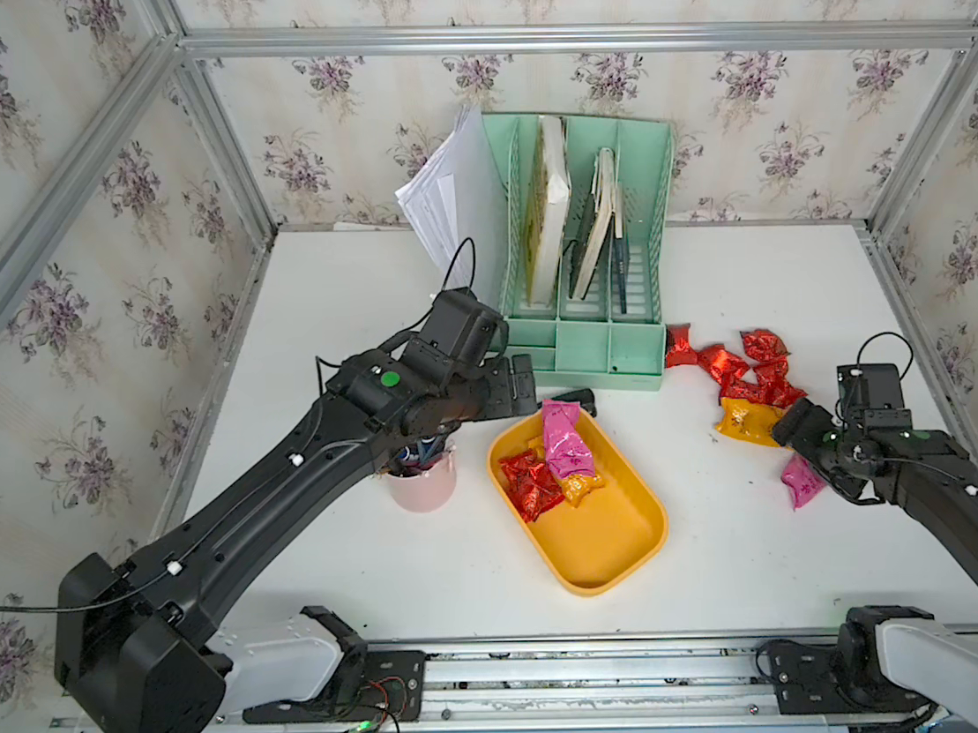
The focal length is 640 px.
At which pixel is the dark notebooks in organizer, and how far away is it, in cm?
(600, 222), 97.8 cm
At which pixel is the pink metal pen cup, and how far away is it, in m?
(422, 488), 0.883 m
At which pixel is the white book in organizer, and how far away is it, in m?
(551, 183), 0.909 m
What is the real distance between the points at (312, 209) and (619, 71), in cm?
63.3
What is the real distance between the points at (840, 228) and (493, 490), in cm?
85.1
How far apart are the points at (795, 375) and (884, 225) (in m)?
0.447
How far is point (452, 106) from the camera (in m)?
1.071
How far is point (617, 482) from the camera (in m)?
0.894
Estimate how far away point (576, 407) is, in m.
0.896
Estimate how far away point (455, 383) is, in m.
0.612
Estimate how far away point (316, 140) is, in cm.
113.2
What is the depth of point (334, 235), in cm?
124.4
